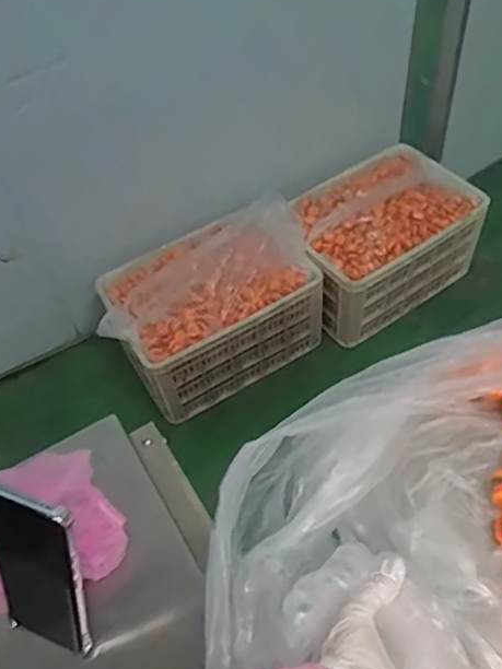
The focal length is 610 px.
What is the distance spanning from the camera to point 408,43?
5.486 feet

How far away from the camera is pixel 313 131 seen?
1.692 metres

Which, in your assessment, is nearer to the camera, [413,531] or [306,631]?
[306,631]

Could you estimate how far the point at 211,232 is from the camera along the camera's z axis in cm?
145.7

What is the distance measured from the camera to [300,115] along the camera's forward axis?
5.356 ft

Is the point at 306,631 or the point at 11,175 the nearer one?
the point at 306,631

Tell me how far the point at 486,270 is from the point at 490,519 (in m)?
1.591

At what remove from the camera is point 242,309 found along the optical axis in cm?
143.9

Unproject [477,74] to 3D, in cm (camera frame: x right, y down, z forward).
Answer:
(60.7, -69.5, 166.9)

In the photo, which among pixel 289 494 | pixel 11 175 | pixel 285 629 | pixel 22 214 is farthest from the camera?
pixel 22 214

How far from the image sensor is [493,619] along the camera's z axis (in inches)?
17.81

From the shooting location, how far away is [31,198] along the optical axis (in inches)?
52.33

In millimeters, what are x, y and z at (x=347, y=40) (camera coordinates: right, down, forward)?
(242, -737, 1567)

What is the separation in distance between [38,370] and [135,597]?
48.41 inches

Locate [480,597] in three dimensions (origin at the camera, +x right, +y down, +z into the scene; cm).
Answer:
(17.3, 19.8, 45.4)

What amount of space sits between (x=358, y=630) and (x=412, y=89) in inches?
64.81

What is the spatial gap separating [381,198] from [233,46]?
54.4 cm

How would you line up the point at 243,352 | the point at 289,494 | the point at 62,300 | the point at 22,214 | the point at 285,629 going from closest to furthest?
the point at 285,629, the point at 289,494, the point at 22,214, the point at 243,352, the point at 62,300

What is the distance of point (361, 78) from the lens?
1.663 m

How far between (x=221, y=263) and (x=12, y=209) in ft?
1.545

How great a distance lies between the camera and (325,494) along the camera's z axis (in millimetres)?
527

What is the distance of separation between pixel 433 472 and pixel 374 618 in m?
0.154

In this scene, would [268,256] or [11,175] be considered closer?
[11,175]
